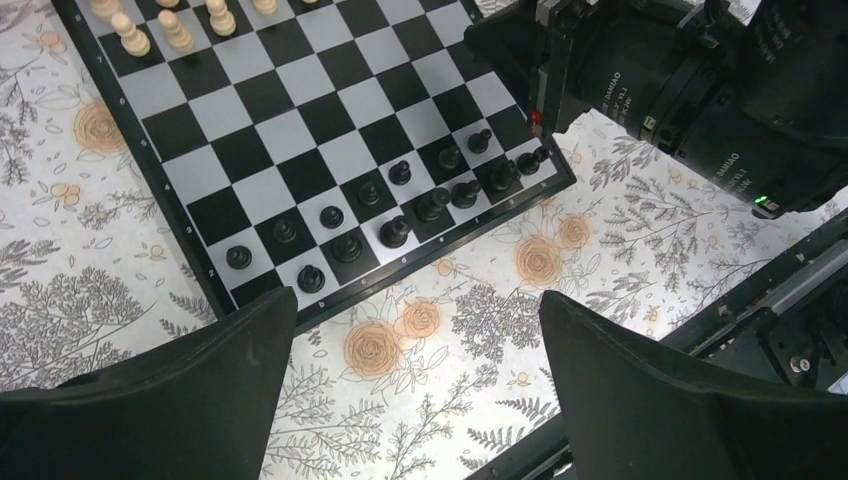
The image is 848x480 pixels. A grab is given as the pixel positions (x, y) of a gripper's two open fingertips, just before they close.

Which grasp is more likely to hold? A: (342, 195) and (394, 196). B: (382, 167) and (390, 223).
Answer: A

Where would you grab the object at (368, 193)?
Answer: [[368, 166], [370, 223]]

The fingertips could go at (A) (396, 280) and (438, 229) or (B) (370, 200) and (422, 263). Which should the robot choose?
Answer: B

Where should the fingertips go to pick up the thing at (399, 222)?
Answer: [[392, 191], [397, 275]]

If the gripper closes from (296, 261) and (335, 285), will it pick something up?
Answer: Yes

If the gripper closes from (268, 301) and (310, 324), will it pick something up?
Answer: No

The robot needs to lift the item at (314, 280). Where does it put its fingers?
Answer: [[296, 300], [326, 258]]

